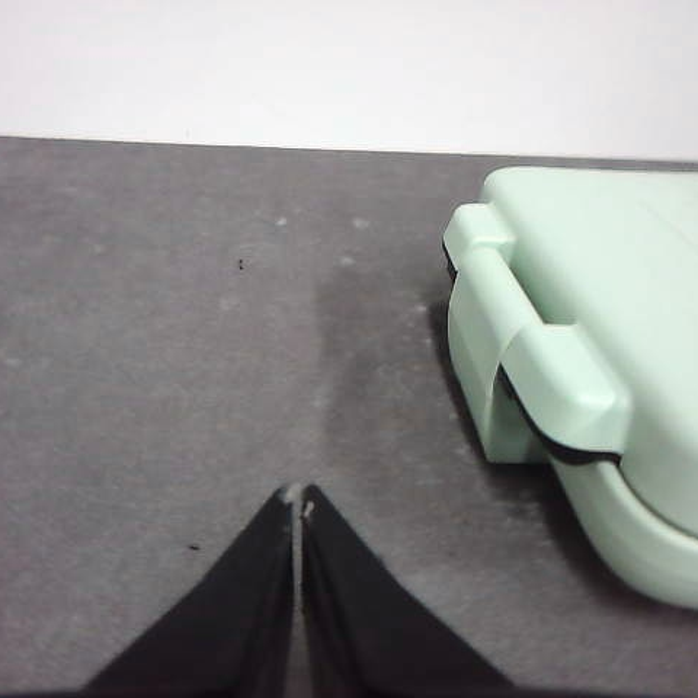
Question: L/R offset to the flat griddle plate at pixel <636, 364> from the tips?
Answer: That's 11.1 centimeters right.

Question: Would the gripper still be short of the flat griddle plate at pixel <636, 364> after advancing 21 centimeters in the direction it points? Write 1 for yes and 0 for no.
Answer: 0

